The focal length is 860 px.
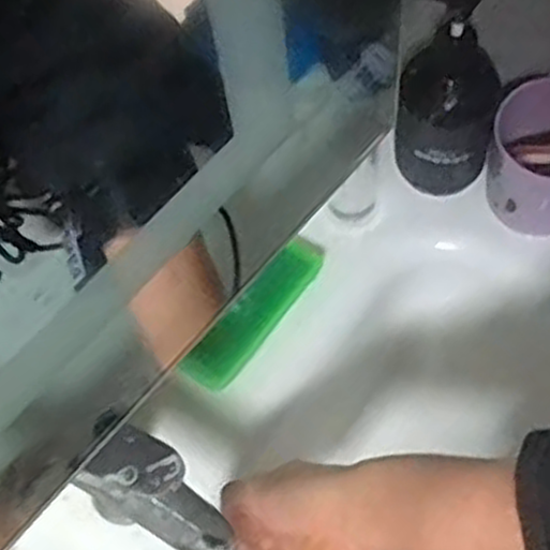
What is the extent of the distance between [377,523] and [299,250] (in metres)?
0.26

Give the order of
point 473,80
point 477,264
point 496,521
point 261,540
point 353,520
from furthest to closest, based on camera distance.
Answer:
point 477,264 → point 473,80 → point 261,540 → point 353,520 → point 496,521

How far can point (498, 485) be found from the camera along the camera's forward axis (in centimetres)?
43.5

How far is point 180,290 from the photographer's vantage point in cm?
52.8

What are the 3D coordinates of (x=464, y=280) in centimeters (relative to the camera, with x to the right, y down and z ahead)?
(15.3, 0.4, 68.4)

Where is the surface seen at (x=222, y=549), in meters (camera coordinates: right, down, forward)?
(-0.029, 0.151, 0.479)

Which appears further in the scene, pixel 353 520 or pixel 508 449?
pixel 508 449

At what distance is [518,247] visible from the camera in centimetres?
66.5

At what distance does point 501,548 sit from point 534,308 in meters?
0.29

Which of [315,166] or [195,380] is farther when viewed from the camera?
[315,166]

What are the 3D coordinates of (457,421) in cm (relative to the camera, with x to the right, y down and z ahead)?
(15.3, 12.3, 71.4)

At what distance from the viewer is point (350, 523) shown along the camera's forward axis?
0.47 meters

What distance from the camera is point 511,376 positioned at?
2.270 ft

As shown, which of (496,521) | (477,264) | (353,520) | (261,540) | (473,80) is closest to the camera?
(496,521)

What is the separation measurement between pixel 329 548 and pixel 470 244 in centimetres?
28.3

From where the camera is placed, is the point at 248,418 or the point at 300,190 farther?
the point at 300,190

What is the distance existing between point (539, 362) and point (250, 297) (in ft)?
0.79

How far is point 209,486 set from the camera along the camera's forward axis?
0.63m

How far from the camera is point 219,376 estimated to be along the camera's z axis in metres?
0.63

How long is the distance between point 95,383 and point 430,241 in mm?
283

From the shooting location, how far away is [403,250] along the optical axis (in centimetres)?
69.1

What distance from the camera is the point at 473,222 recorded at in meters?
0.68

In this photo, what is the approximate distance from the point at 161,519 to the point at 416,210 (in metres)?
0.33
